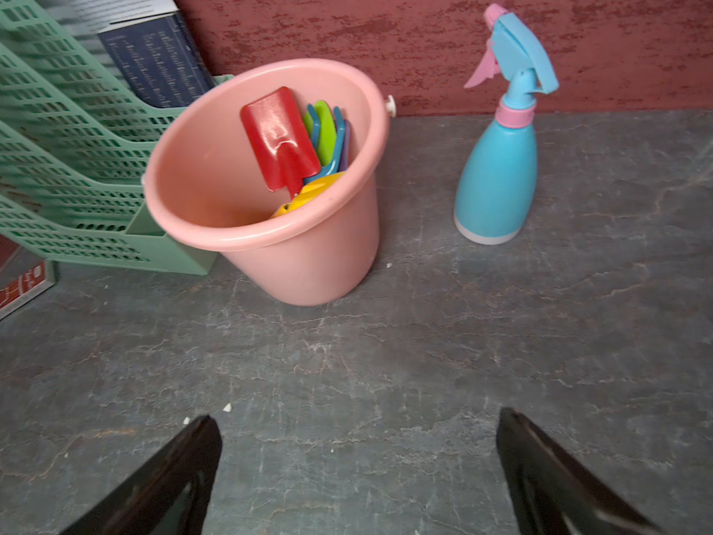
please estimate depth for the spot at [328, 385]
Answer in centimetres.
It's roughly 32.6 centimetres from the lens.

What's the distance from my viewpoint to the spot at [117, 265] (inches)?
About 18.2 inches from the camera.

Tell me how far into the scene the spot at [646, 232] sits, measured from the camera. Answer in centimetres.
Estimated at 34.5 centimetres.

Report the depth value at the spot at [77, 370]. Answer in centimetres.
Roughly 39.1 centimetres.

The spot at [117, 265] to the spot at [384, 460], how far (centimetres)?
The distance is about 46.7 centimetres.

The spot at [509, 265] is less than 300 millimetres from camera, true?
No.

